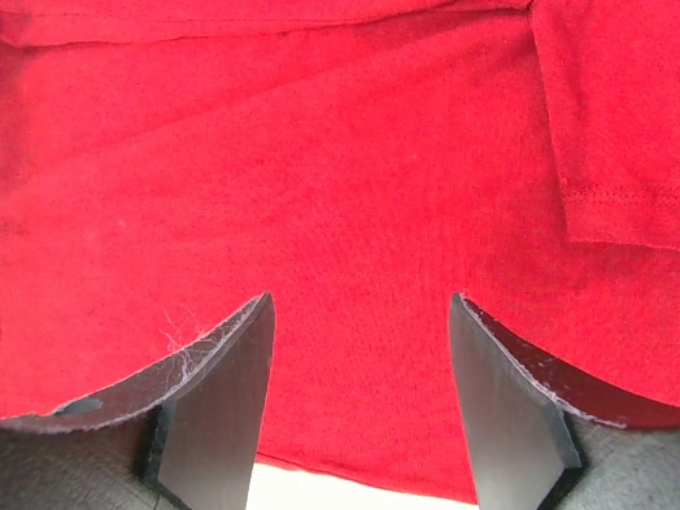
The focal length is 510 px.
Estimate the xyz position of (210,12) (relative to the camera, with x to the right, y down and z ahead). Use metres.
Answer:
(-0.071, -0.134, 0.277)

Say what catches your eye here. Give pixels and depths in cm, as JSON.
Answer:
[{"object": "sleeve", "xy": [667, 122], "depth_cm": 18.9}, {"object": "red cloth", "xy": [278, 136], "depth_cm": 26.8}]

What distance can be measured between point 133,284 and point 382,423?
17.6 cm

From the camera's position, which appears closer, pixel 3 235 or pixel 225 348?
pixel 225 348

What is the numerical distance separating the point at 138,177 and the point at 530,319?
238 millimetres

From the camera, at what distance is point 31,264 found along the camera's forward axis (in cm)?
36.4

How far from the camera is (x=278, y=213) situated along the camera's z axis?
0.893ft

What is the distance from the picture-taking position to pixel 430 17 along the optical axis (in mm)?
231

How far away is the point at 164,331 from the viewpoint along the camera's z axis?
0.313m

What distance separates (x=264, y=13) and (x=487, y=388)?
0.233 m

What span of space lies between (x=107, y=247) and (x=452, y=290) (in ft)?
0.727

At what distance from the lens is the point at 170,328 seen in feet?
1.020

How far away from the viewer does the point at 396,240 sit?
0.246 metres

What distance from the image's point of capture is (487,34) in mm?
217

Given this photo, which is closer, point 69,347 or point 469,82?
point 469,82

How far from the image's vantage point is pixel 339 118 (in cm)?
25.2

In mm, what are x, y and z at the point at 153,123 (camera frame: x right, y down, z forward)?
(-110, -78, 303)

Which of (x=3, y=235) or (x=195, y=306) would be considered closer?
(x=195, y=306)
